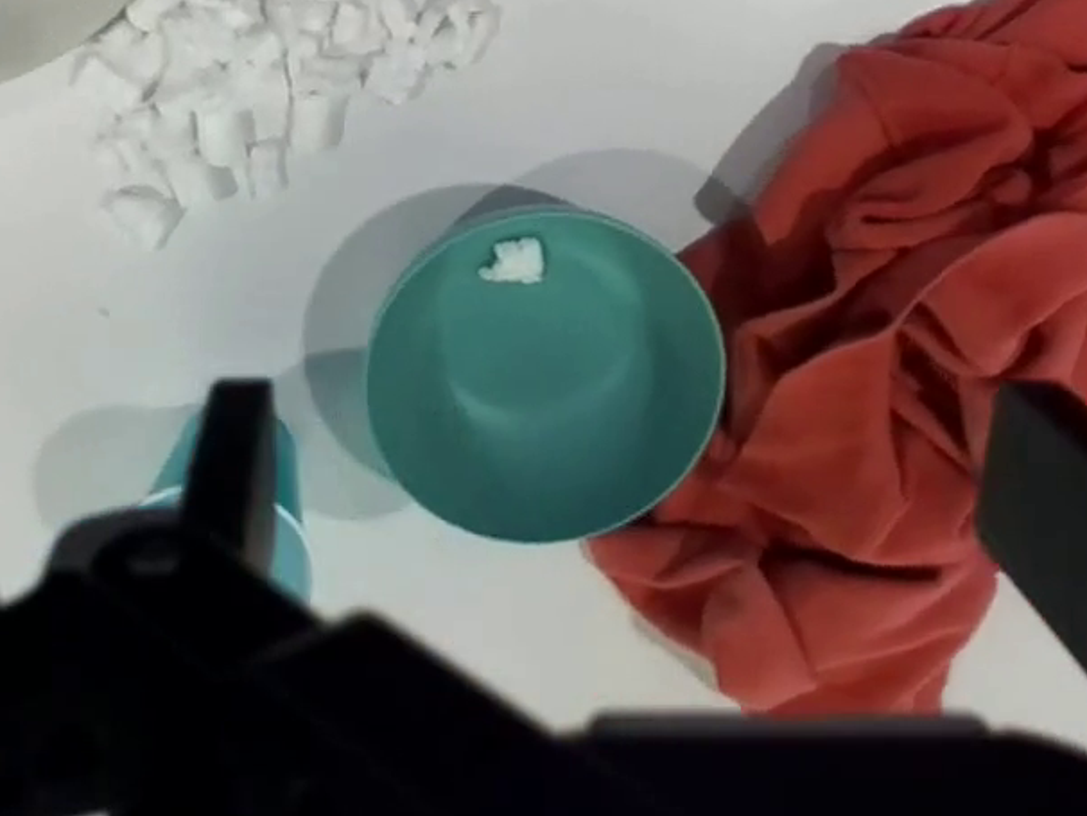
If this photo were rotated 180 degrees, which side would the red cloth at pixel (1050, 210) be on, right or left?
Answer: left
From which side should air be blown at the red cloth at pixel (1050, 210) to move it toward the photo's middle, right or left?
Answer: right
